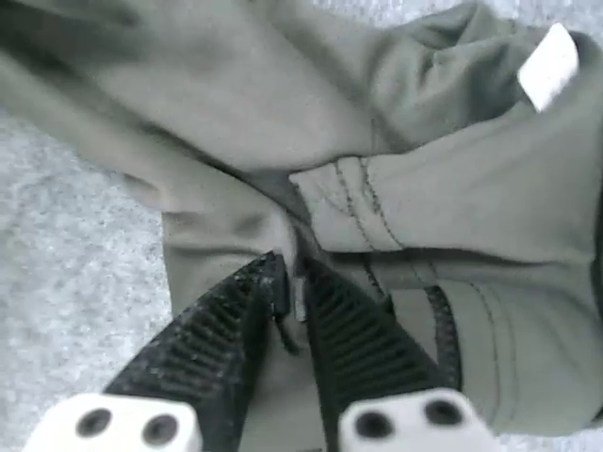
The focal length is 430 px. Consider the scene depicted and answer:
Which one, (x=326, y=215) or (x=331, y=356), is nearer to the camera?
(x=331, y=356)

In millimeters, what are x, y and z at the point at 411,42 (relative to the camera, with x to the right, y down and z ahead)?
(34, -52, 126)

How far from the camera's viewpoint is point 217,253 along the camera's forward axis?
13.6 centimetres

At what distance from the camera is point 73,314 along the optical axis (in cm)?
14.5

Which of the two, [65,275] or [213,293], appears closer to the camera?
[213,293]

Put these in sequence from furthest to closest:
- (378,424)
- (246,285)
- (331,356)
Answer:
(246,285), (331,356), (378,424)

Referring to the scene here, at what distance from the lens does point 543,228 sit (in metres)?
0.133

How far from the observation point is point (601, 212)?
5.36 inches

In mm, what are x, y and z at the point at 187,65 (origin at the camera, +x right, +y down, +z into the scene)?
(-32, -46, 127)

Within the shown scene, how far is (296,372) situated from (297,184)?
0.062m

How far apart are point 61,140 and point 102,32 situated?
3.4cm

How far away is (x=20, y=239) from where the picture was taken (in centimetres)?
13.8

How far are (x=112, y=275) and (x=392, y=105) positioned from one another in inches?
4.14

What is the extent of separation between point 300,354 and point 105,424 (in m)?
0.074

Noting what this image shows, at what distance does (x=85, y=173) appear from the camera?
0.134 m

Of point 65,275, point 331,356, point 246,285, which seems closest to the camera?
point 331,356

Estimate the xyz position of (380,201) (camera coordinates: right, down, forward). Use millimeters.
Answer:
(26, -6, 130)

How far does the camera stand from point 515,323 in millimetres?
124

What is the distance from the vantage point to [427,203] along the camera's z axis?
0.425 feet

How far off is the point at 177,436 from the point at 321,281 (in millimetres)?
61

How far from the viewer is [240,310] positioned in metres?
0.110

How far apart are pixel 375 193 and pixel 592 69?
2.83 inches

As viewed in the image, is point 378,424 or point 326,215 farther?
point 326,215
